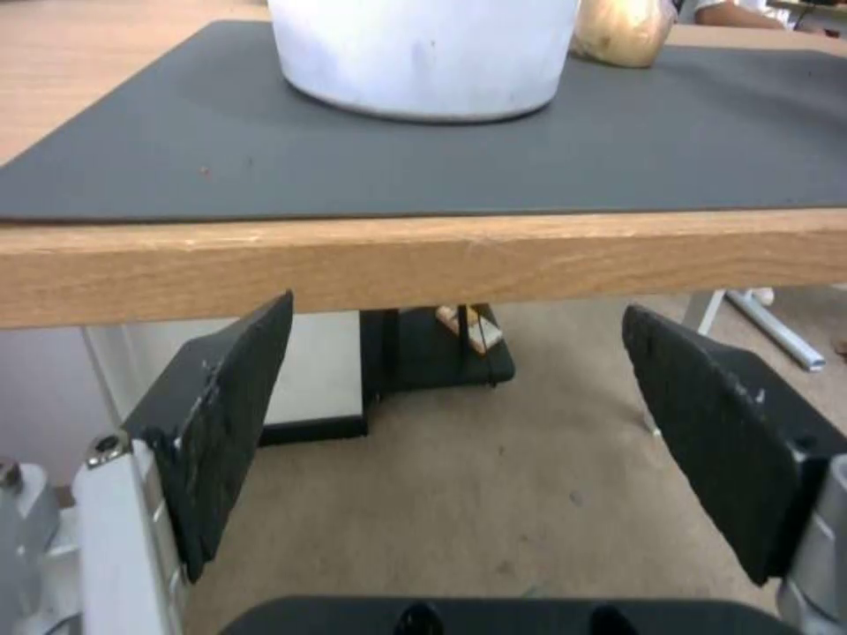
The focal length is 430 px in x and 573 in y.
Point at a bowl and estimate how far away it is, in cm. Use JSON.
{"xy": [423, 62], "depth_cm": 24.0}
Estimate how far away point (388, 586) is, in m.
0.861
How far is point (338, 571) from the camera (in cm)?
87.7
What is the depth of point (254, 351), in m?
0.104
